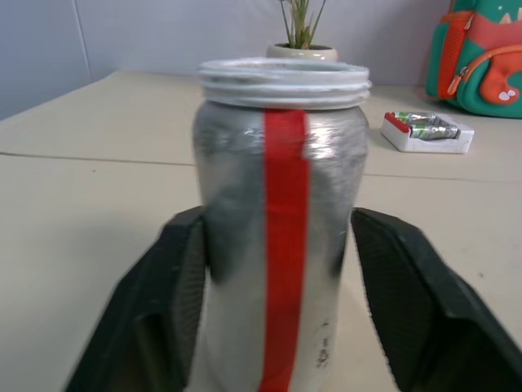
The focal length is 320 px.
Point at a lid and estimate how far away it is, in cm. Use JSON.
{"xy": [278, 83], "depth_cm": 6.8}
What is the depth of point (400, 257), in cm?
6.9
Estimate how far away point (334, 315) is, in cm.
9.6
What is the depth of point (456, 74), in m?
0.44
